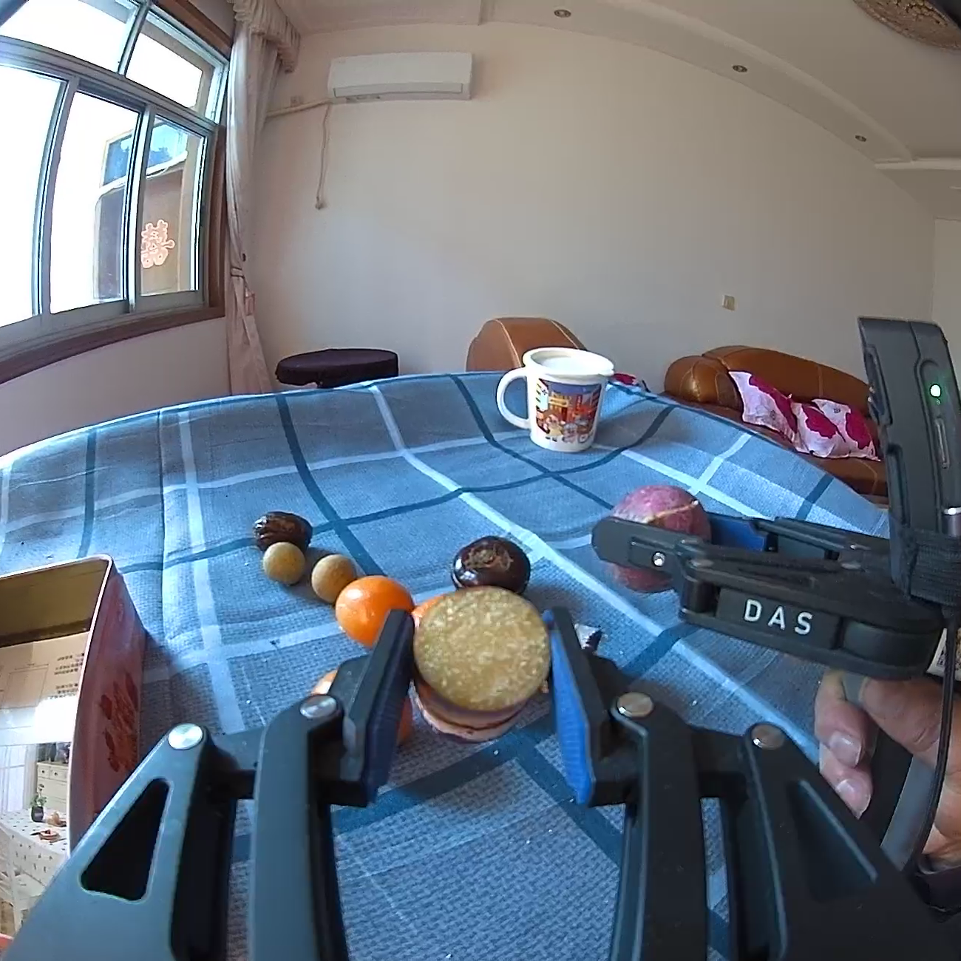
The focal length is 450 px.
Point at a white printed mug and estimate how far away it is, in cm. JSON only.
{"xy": [565, 381], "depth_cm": 43.8}
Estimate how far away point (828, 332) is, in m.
2.426
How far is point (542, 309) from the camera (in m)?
2.352
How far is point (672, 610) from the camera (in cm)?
24.6
